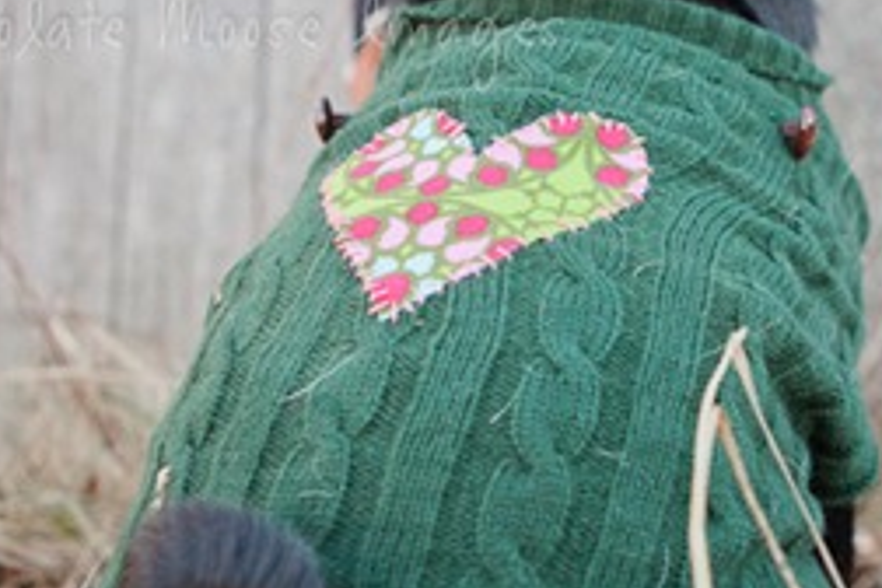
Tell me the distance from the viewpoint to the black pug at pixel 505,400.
About 60.3cm.
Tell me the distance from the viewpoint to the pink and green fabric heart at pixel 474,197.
About 65.3cm.
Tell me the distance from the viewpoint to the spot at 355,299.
About 63.8cm.
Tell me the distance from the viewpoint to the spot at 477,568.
About 57.9cm.
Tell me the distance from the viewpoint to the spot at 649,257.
About 64.1cm.
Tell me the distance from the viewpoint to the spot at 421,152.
About 68.1cm.
